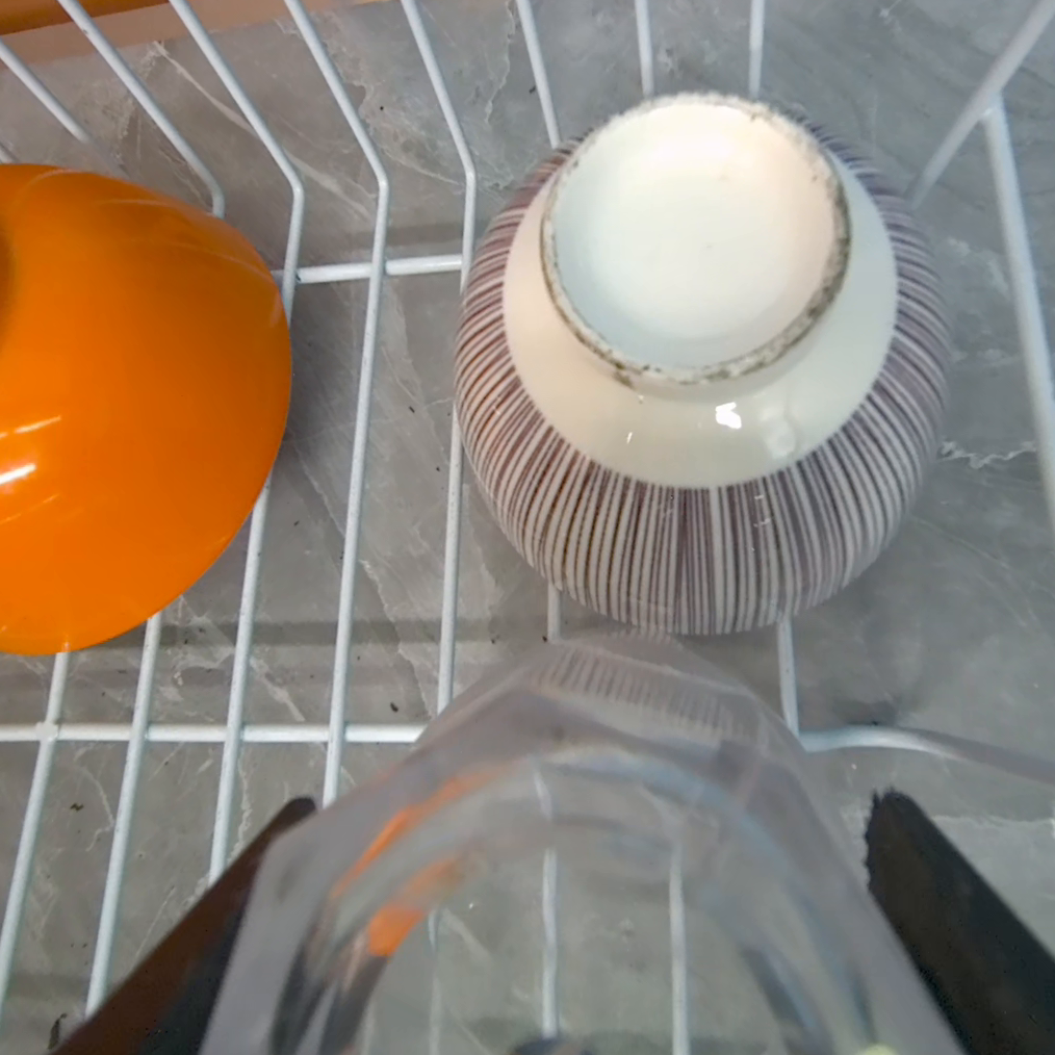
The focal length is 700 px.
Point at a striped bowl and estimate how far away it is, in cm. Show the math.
Position in the image: (699, 493)
Edges: (578, 600), (820, 130)
Apparent span = √((820 − 578)² + (600 − 130)²) = 529 px
True span ≈ 8.9 cm
Depth = focal length × true span / apparent span = 700 × 8.9 / 529 = 11.8 cm
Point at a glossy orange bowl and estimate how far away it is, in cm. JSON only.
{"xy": [6, 363], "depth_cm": 13.6}
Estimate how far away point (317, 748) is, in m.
0.183
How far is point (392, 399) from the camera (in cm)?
20.5
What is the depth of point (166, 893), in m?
0.179
